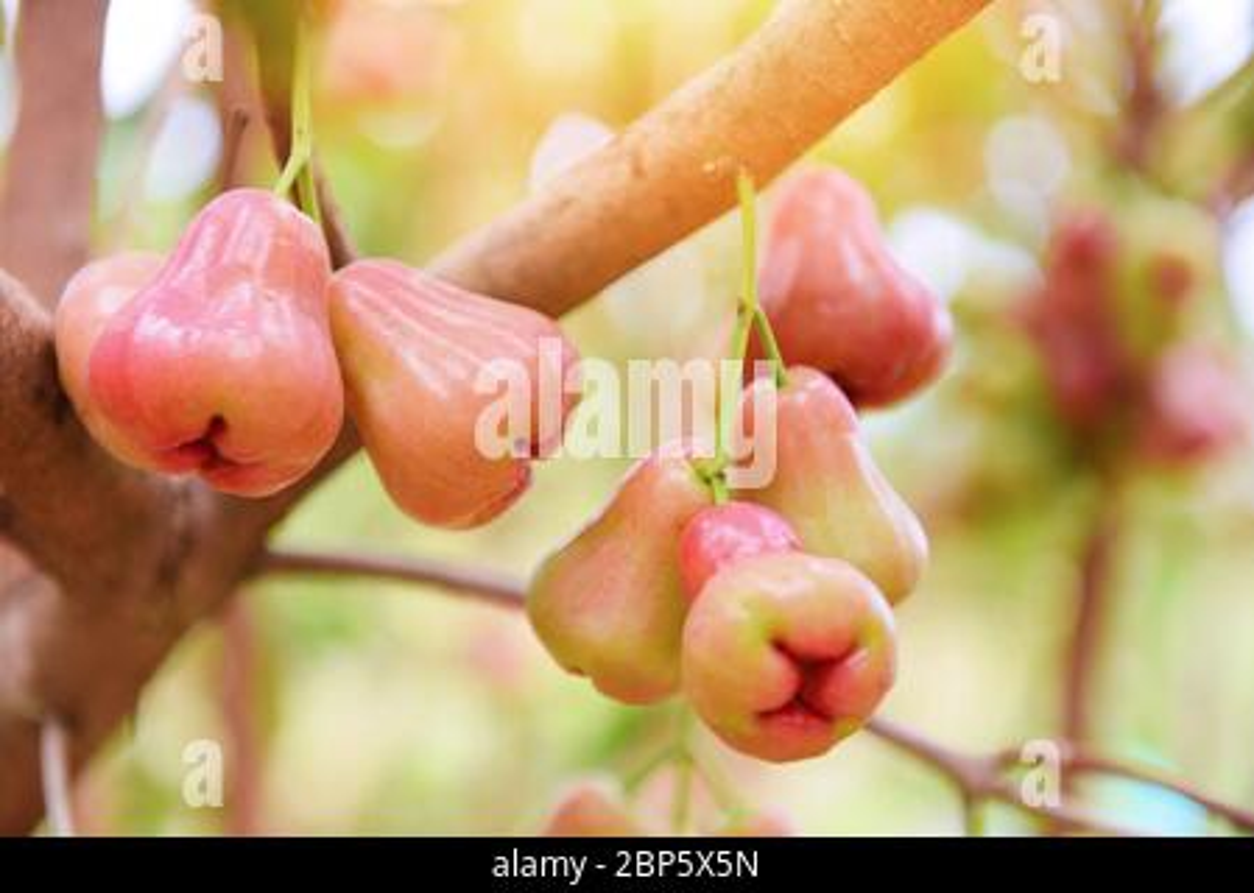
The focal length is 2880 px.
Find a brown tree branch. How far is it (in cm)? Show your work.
Position in the image: (395, 573)
Opposite edges: (266, 556), (520, 590)
Size in pixels = √((520 − 266)² + (590 − 556)²) = 256 px
Actual size ≈ 6.2 cm
Depth = focal length × actual size / size in pixels = 2880 × 6.2 / 256 = 69.8 cm
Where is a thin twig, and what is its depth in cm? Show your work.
Position in the image: (984, 779)
Opposite edges: (867, 724), (1138, 835)
Size in pixels = √((1138 − 867)² + (835 − 724)²) = 293 px
Actual size ≈ 6.8 cm
Depth = focal length × actual size / size in pixels = 2880 × 6.8 / 293 = 66.8 cm
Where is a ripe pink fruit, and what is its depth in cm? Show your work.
Position in the image: (227, 353)
Opposite edges: (199, 473), (266, 193)
Size in pixels = √((266 − 199)² + (473 − 193)²) = 288 px
Actual size ≈ 5.1 cm
Depth = focal length × actual size / size in pixels = 2880 × 5.1 / 288 = 51.0 cm
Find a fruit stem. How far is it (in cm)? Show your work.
Position in the image: (741, 339)
Opposite edges: (721, 503), (749, 174)
Size in pixels = √((749 − 721)² + (503 − 174)²) = 330 px
Actual size ≈ 6.1 cm
Depth = focal length × actual size / size in pixels = 2880 × 6.1 / 330 = 53.2 cm
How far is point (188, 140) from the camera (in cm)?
88.9
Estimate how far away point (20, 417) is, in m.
0.545
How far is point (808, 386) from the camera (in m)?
0.550
